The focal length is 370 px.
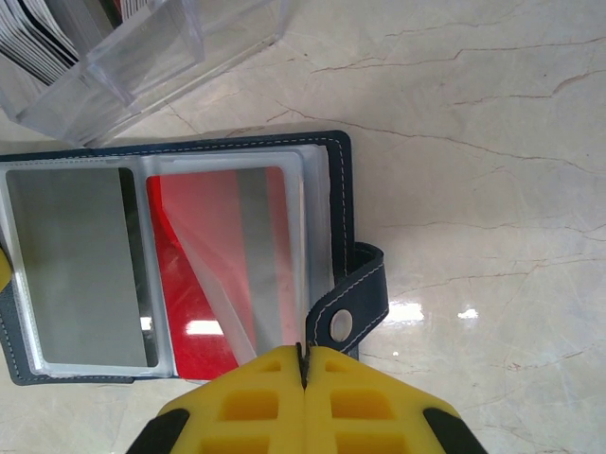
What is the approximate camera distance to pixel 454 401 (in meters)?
0.155

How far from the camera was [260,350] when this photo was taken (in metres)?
0.152

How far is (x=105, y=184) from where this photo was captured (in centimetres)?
14.4

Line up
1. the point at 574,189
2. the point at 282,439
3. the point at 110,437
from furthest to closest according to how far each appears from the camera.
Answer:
1. the point at 110,437
2. the point at 574,189
3. the point at 282,439

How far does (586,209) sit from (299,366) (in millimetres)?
121

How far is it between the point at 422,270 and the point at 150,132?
4.75 inches

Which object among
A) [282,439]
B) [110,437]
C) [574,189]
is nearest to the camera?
[282,439]

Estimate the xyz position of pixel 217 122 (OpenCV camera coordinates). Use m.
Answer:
(-0.031, -0.041, 0.143)

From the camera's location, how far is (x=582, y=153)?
12.8cm

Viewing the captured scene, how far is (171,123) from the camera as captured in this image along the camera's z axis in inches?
5.73

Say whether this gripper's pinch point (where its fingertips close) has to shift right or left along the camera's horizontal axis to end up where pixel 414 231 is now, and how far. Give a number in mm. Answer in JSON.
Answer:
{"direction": "right", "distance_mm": 43}

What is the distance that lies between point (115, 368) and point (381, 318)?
12.1 cm

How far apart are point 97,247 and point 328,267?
94 millimetres

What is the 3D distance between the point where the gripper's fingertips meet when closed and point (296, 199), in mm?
62

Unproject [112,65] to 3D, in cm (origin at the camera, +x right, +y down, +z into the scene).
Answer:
(-5.2, -4.6, 10.4)

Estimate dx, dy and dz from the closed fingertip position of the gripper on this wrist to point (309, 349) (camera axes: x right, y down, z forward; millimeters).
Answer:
(1, -7, -6)

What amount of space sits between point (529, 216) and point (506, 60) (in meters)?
0.055

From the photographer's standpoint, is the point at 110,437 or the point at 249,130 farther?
the point at 110,437

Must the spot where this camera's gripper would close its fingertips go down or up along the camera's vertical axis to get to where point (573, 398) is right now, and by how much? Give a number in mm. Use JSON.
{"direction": "down", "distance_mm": 33}

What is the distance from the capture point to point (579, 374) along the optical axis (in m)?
0.145

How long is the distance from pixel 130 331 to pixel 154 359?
16mm

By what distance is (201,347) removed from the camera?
0.152 meters

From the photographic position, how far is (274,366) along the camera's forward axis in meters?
0.080

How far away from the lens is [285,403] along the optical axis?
0.066 meters

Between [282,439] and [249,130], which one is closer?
[282,439]

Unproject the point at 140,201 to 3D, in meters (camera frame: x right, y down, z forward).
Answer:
(-0.061, -0.010, 0.143)

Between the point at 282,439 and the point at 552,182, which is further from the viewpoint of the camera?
the point at 552,182
